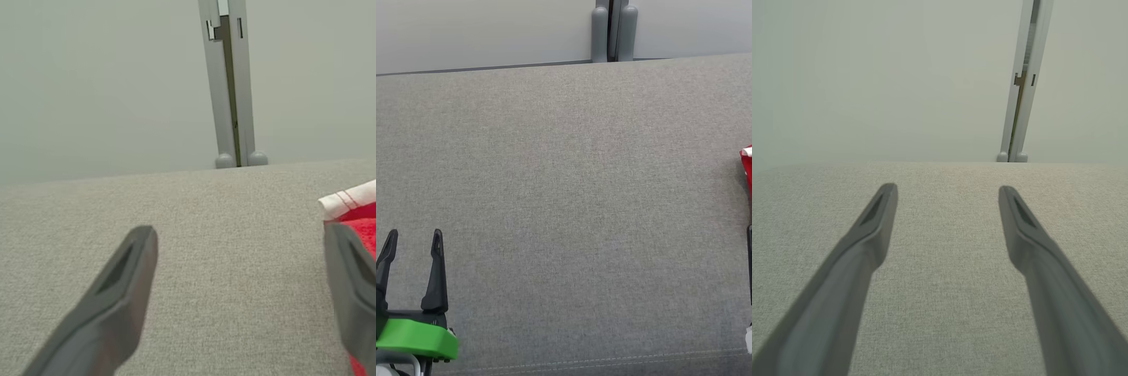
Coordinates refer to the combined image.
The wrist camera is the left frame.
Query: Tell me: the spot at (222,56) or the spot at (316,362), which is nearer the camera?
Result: The spot at (316,362).
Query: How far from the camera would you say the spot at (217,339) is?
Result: Around 26.3 centimeters.
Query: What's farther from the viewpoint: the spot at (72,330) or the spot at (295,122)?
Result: The spot at (295,122).
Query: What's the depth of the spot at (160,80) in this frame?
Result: Around 84.5 centimeters.
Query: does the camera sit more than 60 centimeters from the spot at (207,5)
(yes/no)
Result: Yes.
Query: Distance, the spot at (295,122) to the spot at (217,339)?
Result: Around 65.2 centimeters.
